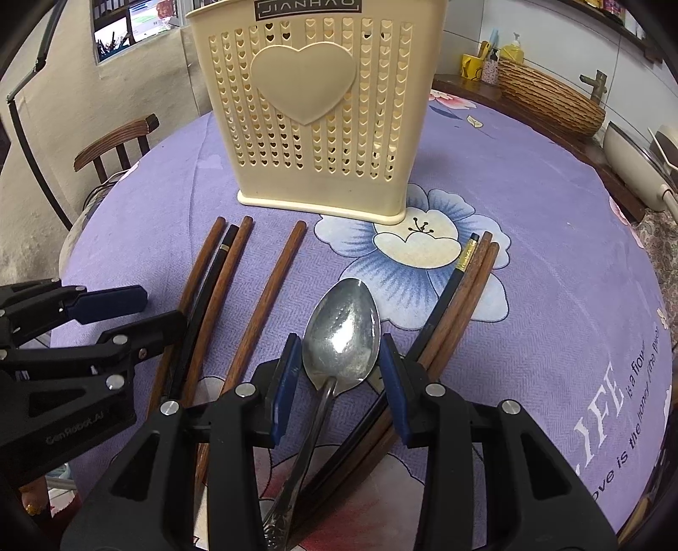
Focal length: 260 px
Tell me the distance from the camera to the surface at <200, 216>. Give it in millimetres.
Answer: Roughly 186 mm from the viewpoint.
What's the straight distance from the surface at <321, 437> over to the surface at <223, 318> (millimetres)?
Answer: Around 83 mm, point to point.
i need the depth for the surface at <330, 114>
Give it in millimetres.
Answer: Somewhere near 124 mm.
